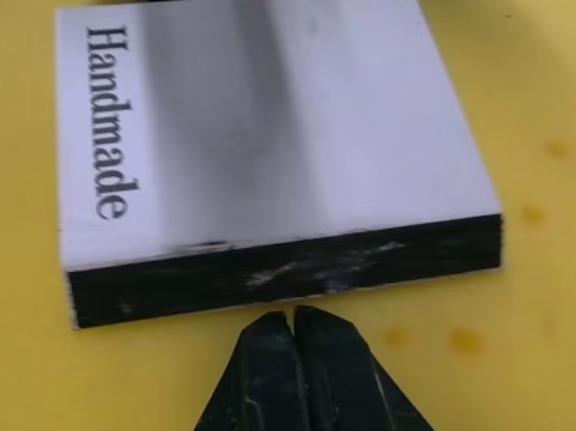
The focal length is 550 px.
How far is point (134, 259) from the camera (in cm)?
10.0
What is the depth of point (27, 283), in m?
0.10
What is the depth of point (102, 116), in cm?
11.6
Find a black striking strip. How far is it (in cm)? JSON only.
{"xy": [235, 278], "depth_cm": 10.3}
